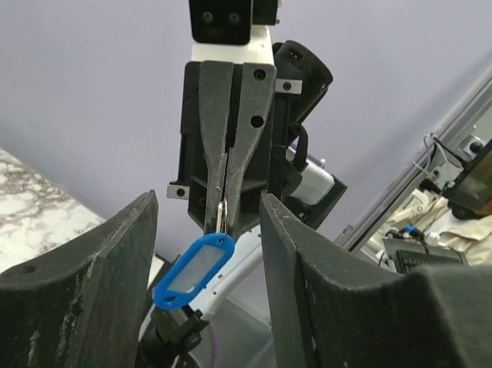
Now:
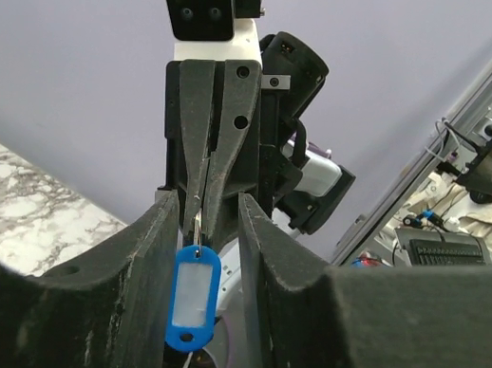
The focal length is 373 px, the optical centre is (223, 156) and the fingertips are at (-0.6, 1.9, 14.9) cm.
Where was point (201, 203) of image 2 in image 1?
[222, 194]
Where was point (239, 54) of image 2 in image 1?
[254, 58]
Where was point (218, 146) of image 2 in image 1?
[236, 142]
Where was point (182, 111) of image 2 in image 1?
[201, 108]
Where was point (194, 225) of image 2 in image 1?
[217, 213]
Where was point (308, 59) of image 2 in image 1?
[315, 67]
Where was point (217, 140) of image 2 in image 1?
[234, 137]
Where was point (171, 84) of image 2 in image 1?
[189, 83]
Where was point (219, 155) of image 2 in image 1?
[237, 150]
